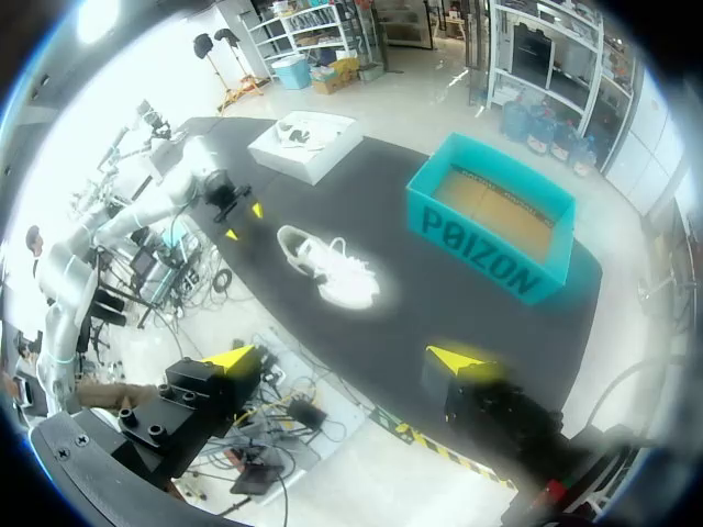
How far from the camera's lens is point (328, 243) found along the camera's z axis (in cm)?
64.2

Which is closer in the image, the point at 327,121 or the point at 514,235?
the point at 514,235

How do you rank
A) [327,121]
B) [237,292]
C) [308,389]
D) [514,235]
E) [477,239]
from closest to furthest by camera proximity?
[477,239]
[514,235]
[327,121]
[308,389]
[237,292]

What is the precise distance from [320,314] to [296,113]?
2.858ft

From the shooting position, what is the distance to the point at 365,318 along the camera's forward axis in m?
0.534

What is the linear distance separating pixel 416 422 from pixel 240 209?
88.2 cm

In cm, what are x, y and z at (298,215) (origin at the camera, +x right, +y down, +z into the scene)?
(-14.6, -15.9, 71.2)

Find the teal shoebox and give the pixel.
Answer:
(495, 228)

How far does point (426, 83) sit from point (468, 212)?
10.032 ft

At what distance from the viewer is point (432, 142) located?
1.814m

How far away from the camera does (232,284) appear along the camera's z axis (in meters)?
1.615

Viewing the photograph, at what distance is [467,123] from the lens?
1.834m

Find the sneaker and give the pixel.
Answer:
(326, 267)

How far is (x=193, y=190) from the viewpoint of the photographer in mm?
604

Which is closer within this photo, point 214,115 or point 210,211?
point 210,211

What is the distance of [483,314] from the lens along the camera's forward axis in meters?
0.465

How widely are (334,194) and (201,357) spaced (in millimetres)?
1576

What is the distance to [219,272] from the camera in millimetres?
1693

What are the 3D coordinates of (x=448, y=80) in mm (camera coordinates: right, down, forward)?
(1520, -2701, 2305)
